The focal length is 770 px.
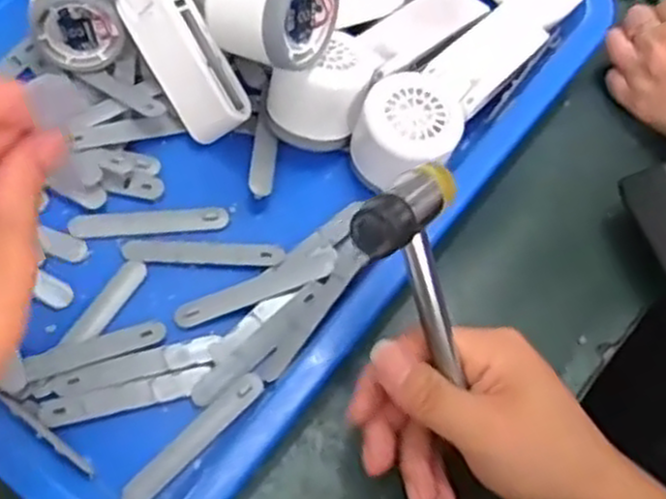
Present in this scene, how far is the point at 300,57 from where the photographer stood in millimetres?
429

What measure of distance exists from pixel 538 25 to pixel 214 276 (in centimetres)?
27.5

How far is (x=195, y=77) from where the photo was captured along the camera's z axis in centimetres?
46.2

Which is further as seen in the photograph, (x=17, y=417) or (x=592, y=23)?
(x=592, y=23)

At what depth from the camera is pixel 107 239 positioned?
460 mm

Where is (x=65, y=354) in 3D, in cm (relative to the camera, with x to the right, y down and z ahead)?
(-14.9, 5.8, 41.7)

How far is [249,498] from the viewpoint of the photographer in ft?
1.31

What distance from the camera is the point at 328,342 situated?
0.42m

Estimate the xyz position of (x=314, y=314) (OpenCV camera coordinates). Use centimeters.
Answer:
(-1.1, 3.6, 42.7)

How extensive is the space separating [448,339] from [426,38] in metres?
0.24

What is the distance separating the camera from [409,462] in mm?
368

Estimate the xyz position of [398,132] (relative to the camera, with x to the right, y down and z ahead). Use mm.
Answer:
(35, -65, 439)

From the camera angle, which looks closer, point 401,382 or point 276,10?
point 401,382

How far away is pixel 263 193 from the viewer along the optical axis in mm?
466

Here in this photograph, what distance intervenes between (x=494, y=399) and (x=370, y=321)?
0.309 feet

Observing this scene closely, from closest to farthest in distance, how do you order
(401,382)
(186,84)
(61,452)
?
(401,382)
(61,452)
(186,84)

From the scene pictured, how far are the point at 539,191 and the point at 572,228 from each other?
3.3cm

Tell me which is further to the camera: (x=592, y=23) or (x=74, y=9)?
(x=592, y=23)

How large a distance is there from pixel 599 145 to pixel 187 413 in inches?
12.33

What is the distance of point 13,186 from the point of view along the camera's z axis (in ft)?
0.95

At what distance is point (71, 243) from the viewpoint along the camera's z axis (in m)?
0.45

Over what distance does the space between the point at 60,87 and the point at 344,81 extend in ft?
0.61

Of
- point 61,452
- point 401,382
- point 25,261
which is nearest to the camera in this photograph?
point 25,261
